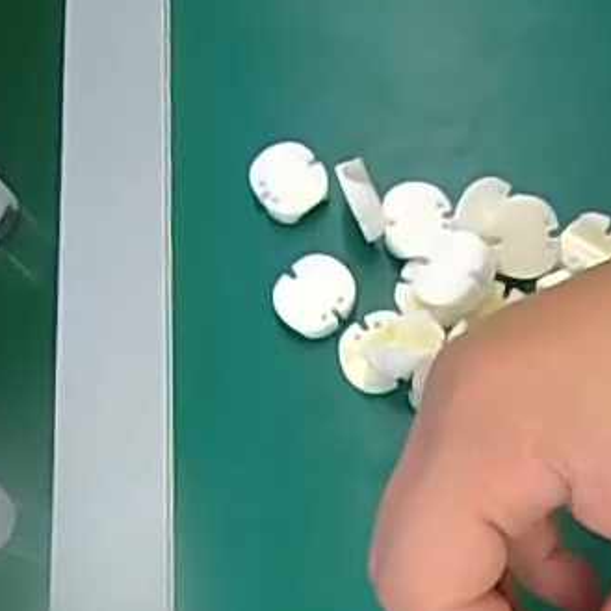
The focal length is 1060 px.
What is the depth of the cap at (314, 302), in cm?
36.8
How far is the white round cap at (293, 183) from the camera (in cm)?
38.1
